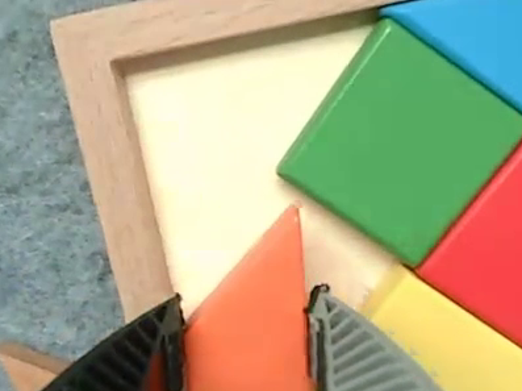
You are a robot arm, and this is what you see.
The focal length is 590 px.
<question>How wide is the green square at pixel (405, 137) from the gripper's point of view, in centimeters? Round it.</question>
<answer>about 3 centimeters</answer>
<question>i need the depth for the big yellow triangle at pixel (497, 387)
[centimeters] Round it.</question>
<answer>about 13 centimeters</answer>
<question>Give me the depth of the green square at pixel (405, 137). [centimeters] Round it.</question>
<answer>about 12 centimeters</answer>
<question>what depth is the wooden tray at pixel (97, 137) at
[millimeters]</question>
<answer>about 119 millimeters</answer>
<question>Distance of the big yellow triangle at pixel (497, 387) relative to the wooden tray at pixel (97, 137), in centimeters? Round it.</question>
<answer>about 10 centimeters</answer>
